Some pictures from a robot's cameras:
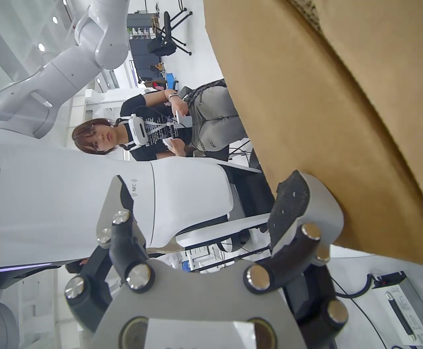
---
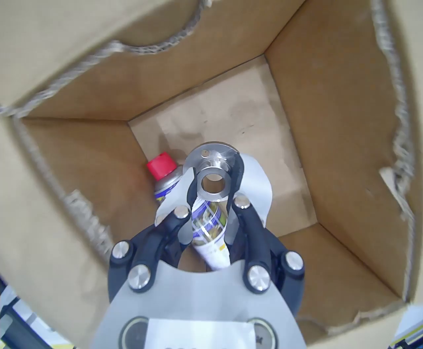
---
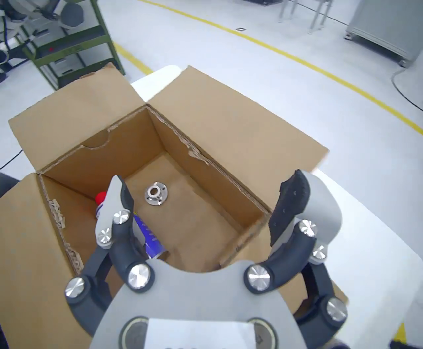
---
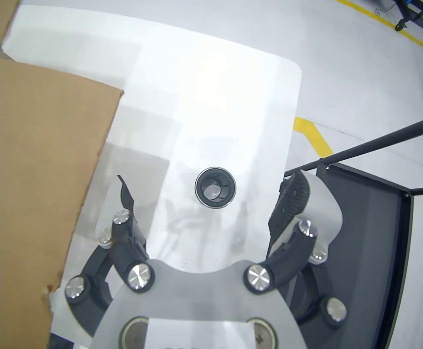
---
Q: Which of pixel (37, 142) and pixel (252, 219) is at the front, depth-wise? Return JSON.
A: {"estimate": "pixel (37, 142)"}
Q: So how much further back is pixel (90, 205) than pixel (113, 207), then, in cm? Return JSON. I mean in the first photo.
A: {"estimate_cm": 19.6}
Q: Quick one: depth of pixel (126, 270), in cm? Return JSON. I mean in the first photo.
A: {"estimate_cm": 6.1}
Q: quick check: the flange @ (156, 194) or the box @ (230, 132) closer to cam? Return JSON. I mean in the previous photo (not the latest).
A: {"estimate": "box"}
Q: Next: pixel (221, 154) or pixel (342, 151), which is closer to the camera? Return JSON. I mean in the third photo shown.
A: {"estimate": "pixel (221, 154)"}
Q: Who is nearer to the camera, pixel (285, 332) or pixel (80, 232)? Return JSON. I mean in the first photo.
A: {"estimate": "pixel (285, 332)"}
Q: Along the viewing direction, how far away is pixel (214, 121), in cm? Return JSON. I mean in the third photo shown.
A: {"estimate_cm": 25.9}
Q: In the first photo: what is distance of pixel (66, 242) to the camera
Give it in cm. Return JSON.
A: {"estimate_cm": 26.2}
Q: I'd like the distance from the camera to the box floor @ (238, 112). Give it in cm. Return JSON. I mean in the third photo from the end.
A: {"estimate_cm": 22.6}
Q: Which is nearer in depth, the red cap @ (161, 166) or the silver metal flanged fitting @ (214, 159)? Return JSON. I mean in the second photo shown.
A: {"estimate": "silver metal flanged fitting"}
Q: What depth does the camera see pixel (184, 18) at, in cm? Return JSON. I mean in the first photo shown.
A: {"estimate_cm": 244.1}
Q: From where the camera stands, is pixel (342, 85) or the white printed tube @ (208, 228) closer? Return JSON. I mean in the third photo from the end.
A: {"estimate": "pixel (342, 85)"}
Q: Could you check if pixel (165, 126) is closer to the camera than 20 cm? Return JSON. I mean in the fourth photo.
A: {"estimate": false}
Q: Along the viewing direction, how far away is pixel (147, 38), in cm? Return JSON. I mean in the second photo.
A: {"estimate_cm": 8.7}
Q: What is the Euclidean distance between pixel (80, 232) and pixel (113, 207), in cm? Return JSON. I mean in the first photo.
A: {"estimate_cm": 26.5}
